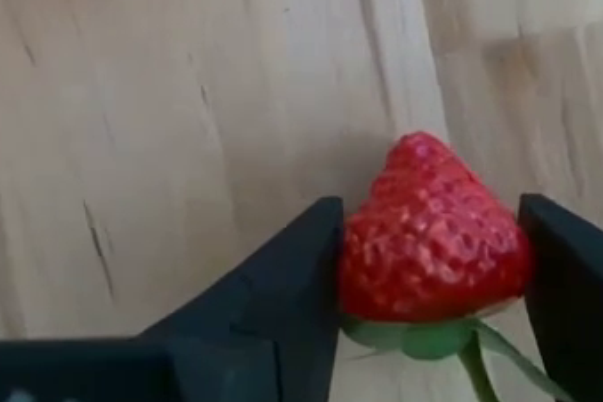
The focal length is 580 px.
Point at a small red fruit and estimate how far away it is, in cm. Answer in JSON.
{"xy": [436, 244], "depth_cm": 8.8}
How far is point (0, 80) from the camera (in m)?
0.11
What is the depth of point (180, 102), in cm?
11.2
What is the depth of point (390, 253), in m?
0.09
